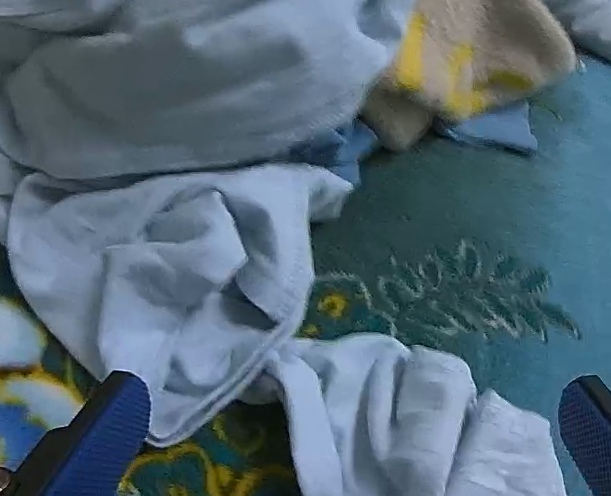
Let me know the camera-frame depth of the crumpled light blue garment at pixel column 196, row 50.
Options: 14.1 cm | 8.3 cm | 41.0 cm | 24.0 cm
14.1 cm
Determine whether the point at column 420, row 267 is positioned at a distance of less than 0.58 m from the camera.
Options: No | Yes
Yes
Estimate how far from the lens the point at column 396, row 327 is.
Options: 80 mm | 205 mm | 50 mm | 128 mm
205 mm
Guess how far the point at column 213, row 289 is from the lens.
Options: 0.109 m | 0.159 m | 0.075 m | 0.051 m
0.159 m
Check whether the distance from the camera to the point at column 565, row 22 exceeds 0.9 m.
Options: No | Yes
No
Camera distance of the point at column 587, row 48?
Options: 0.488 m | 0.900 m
0.488 m
